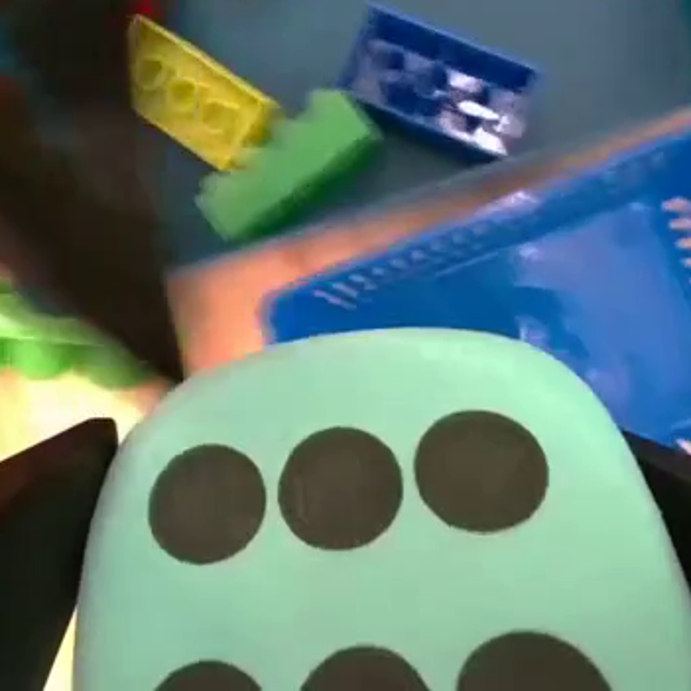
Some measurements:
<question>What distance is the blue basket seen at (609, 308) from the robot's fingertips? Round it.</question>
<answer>17 centimetres</answer>
